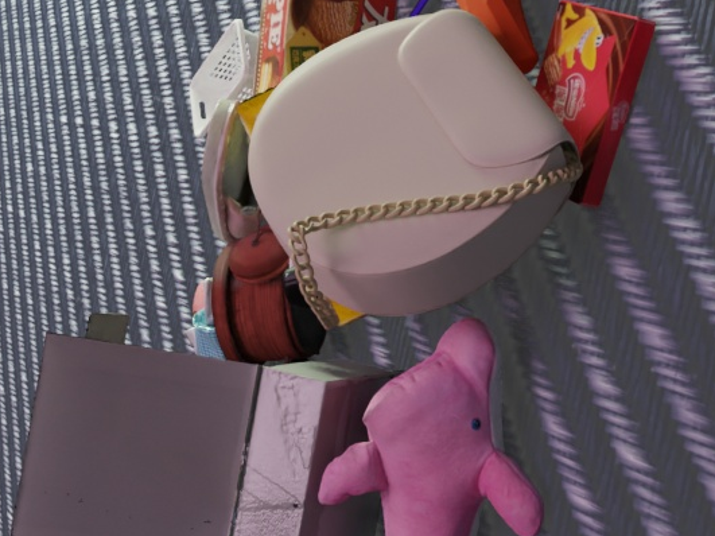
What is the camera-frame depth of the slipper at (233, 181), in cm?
120.0
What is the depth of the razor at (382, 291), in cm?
98.6
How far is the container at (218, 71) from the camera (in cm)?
135.8
